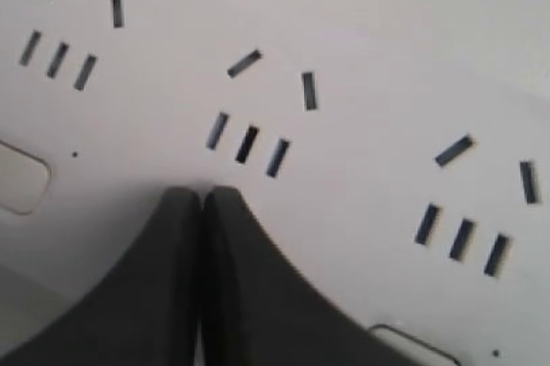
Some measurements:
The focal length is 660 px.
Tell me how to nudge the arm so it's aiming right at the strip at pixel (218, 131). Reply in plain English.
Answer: Move 0.003 m right and 0.021 m up.
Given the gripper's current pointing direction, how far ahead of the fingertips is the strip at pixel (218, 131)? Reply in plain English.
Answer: Close to 0.014 m.
